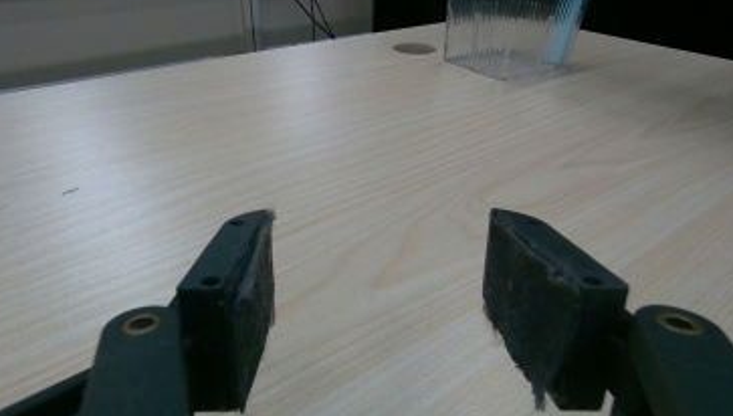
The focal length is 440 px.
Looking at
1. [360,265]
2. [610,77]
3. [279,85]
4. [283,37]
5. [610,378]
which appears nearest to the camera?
[610,378]

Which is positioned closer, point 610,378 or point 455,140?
point 610,378

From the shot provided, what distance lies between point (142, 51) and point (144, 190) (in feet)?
4.820

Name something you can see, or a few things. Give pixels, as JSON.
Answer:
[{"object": "clear ribbed plastic container", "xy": [511, 19]}]

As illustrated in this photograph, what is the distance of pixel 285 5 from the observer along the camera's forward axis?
1.645 meters

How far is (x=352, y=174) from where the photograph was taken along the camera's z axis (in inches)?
10.23

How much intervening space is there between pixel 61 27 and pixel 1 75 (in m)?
0.227

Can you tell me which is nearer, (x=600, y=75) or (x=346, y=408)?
(x=346, y=408)

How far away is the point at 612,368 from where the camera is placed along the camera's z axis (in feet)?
0.235

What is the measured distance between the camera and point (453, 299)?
18.0cm

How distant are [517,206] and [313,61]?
28.4 cm

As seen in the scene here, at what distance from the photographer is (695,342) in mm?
62

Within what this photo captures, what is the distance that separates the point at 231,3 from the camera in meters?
1.551

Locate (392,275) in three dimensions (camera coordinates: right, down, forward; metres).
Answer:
(0.011, 0.029, 0.190)

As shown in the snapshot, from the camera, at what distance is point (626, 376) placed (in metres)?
0.068

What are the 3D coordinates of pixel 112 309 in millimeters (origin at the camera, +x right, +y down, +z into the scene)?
(-99, 40, 165)

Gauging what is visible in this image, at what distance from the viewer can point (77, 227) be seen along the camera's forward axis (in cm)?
20.5

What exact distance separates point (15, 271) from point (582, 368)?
213 millimetres
